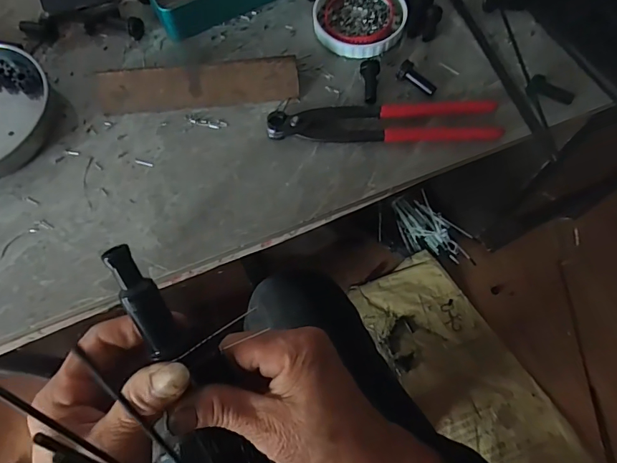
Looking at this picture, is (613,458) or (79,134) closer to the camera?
(79,134)

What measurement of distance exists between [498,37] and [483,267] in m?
0.836

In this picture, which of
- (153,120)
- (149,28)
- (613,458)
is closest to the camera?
(153,120)

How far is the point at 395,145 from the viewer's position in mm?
384

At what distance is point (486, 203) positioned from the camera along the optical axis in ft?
3.554

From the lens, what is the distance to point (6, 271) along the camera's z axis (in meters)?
0.348

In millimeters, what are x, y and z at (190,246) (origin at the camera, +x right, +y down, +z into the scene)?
(-95, 12, 350)

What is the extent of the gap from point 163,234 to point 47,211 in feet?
0.347

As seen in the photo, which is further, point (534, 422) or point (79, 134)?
point (534, 422)

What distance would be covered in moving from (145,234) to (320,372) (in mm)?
202

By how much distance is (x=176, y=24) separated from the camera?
1.422 feet

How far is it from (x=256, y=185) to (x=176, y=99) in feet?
0.385

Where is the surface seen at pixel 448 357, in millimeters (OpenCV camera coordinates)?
(348, 313, 1090)

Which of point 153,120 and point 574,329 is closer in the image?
point 153,120

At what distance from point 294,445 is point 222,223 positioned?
0.191 meters

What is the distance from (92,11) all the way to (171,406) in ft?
1.395

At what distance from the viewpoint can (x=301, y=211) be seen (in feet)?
1.184

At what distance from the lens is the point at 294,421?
223 mm

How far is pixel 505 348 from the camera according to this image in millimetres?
1098

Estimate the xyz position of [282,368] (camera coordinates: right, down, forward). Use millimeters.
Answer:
(-14, 72, 230)

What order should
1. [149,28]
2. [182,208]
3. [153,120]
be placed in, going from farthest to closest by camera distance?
[149,28] > [153,120] > [182,208]

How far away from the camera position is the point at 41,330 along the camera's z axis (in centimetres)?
33.9

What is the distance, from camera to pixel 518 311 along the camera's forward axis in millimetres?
1136
